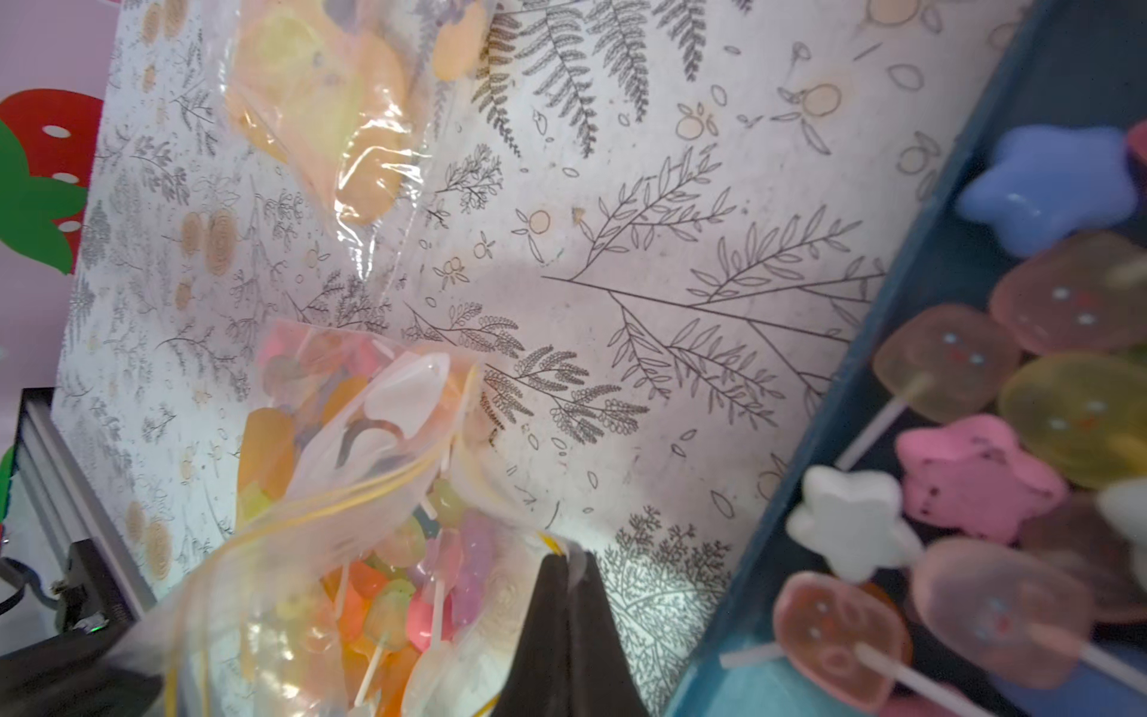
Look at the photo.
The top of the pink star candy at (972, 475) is 0.8 inches above the work surface.
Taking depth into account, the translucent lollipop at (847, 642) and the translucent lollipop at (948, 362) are 2.3 inches apart.
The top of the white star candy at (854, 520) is 0.7 inches above the work surface.
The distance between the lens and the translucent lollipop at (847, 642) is 3.3 inches.
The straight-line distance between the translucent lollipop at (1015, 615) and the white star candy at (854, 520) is 1.0 inches.
